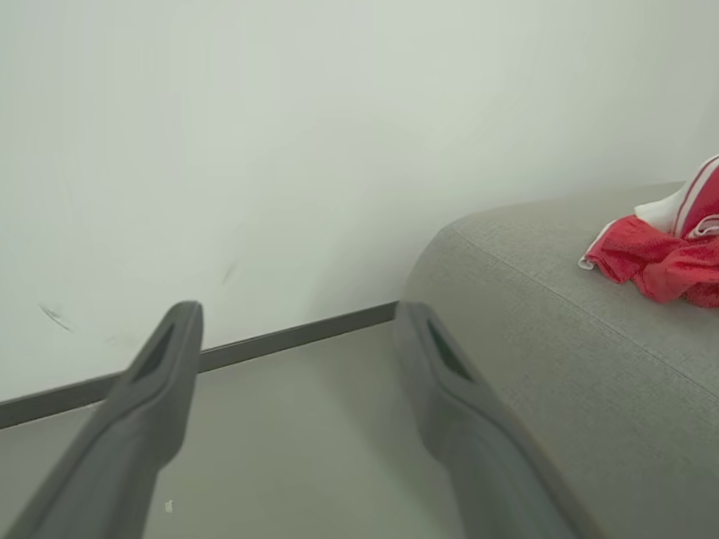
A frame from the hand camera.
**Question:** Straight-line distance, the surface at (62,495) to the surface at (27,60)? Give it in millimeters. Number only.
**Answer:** 591

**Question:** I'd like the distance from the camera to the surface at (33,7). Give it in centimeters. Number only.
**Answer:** 46.3

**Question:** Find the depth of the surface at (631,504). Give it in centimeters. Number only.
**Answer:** 49.9

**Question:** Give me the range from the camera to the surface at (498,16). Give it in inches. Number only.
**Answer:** 31.7

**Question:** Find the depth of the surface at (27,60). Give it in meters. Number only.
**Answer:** 0.483

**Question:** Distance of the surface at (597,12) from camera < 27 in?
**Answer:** nope

